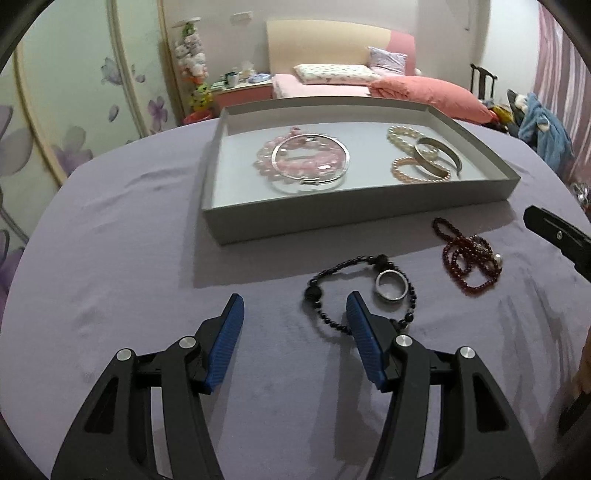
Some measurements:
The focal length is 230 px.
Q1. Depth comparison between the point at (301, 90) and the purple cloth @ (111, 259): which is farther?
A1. the point at (301, 90)

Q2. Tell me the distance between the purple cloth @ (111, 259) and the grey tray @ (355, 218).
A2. 8.0 inches

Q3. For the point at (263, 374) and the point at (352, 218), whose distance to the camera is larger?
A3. the point at (352, 218)

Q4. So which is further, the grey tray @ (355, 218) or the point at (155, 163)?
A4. the point at (155, 163)

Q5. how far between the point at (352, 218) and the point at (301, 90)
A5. 59.6 inches

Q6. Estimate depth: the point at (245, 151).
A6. 9.2 inches

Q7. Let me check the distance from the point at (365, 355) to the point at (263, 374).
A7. 2.2 inches

